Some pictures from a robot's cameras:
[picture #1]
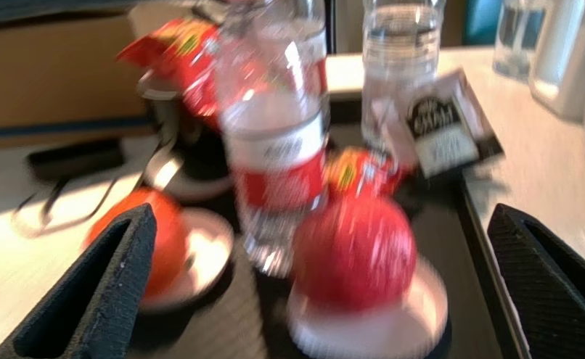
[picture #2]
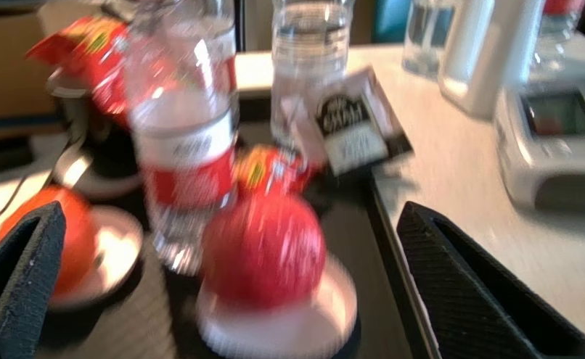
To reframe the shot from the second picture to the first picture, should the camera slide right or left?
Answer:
left
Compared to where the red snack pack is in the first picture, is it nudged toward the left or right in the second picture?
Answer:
left
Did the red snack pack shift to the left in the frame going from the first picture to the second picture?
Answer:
yes
